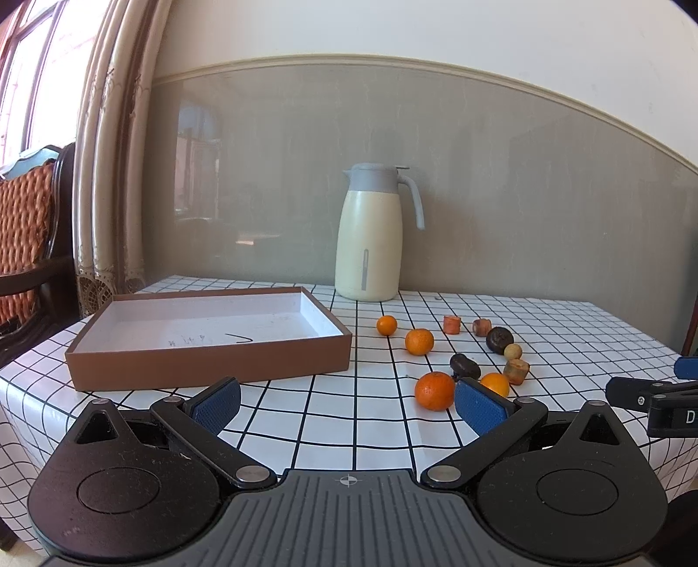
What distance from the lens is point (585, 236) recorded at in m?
0.72

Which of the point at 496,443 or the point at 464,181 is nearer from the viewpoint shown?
the point at 496,443

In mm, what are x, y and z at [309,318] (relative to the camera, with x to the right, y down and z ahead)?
(-63, 28, 521)

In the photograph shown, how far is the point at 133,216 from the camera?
672mm

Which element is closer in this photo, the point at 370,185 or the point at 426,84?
the point at 370,185

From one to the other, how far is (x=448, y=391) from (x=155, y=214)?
824 millimetres

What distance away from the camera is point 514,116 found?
2.139 ft

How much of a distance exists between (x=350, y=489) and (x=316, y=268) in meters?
0.73

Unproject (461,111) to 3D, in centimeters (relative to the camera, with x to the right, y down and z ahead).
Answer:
(27.2, -46.0, 65.9)

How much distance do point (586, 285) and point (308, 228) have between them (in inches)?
31.07

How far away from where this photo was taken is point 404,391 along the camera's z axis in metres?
0.35

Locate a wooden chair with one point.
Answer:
[31,244]

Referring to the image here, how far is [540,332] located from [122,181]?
3.289 feet

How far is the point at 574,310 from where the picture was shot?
68.1cm

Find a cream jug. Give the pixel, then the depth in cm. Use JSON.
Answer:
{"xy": [370, 233], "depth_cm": 61.3}

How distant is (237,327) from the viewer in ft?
1.56

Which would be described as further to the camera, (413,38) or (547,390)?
(413,38)

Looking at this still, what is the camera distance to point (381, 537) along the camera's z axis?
44 millimetres

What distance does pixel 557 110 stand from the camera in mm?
635

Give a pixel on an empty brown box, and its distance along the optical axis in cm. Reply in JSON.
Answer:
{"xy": [210, 332], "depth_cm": 44.9}
